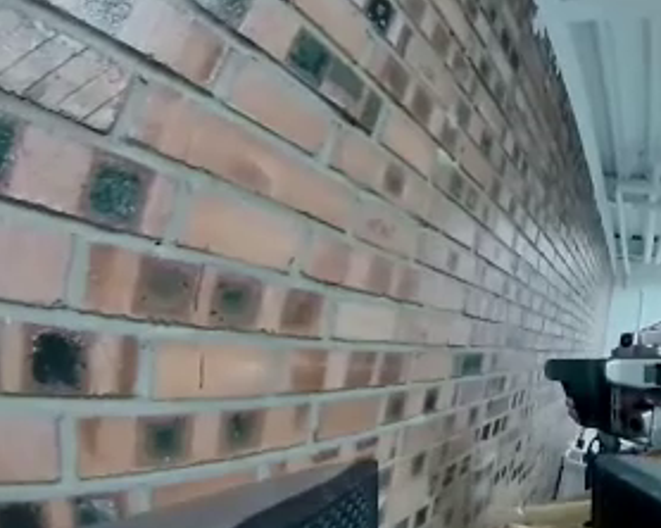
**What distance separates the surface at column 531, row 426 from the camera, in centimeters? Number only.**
108.9

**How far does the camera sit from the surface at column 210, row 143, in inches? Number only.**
12.1

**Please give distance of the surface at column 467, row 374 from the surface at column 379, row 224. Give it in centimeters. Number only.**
39.9

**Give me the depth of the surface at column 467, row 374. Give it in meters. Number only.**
0.662

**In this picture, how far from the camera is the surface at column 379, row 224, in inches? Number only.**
17.8

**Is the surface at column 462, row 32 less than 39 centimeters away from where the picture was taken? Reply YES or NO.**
NO

